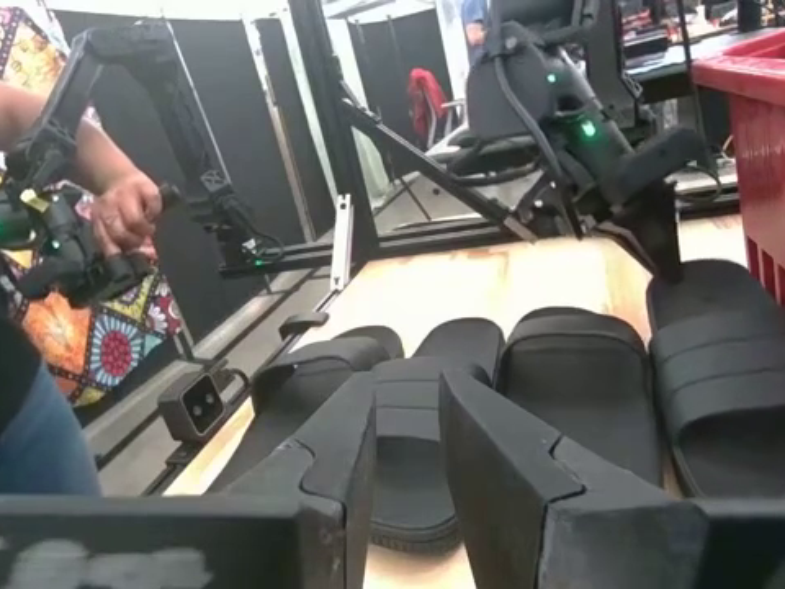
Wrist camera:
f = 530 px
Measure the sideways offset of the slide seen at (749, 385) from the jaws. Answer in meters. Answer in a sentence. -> In the left-right direction, the slide seen at (749, 385) is displaced from the claw by 0.206 m right.
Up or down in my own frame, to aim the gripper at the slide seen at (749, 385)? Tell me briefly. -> Shift down.
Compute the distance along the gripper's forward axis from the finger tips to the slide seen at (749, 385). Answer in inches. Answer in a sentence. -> Depth-wise, along the approach, the slide seen at (749, 385) lies in front of the fingers by 6.3 in.
